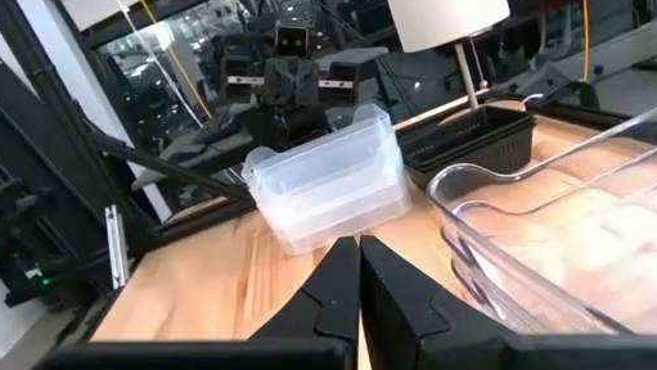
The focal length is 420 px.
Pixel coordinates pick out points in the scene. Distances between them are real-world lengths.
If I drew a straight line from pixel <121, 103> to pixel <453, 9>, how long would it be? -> about 3536 millimetres
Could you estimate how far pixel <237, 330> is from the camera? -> about 447 millimetres
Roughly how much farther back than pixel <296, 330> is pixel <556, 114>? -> about 583 millimetres
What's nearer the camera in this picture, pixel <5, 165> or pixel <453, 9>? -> pixel <453, 9>
